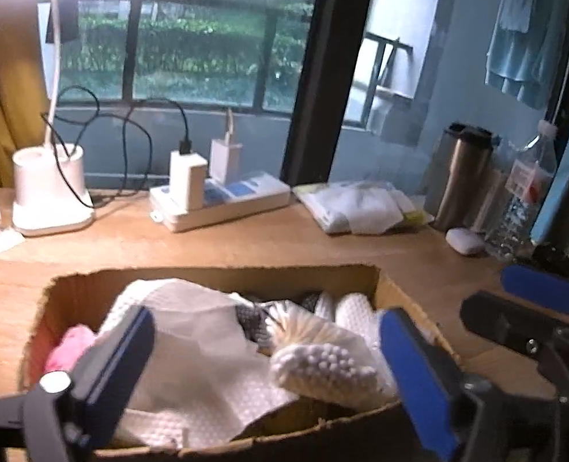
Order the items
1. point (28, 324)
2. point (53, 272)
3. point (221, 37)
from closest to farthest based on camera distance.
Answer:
point (28, 324) → point (53, 272) → point (221, 37)

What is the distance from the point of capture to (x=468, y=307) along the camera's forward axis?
13.7cm

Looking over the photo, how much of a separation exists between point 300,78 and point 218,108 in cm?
15.5

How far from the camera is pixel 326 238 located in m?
0.455

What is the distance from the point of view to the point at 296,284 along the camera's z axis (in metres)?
0.274

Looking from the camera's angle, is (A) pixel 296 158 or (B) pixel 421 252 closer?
(B) pixel 421 252

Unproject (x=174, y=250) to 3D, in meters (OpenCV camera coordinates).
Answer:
(-0.119, 0.022, 0.369)

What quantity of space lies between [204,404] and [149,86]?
487 millimetres

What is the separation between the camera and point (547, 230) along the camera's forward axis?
32.32 inches

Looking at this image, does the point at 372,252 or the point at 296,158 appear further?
the point at 296,158

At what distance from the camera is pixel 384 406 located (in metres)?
0.178

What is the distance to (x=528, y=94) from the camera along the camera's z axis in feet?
4.463

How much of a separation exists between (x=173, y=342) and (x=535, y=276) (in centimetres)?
20.8

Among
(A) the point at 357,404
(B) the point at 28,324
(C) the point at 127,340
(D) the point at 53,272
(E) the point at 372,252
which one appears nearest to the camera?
(C) the point at 127,340

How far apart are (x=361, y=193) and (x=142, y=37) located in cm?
41.1

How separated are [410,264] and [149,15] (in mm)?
523

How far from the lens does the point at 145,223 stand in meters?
0.401

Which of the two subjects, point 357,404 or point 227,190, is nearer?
point 357,404

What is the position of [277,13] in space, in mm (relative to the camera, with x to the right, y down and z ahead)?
(-7, -361, 507)

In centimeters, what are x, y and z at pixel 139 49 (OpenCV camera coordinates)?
(-22.0, -28.0, 46.0)

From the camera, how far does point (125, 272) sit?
224 millimetres

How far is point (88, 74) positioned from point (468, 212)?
648 millimetres

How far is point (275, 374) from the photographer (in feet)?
0.556
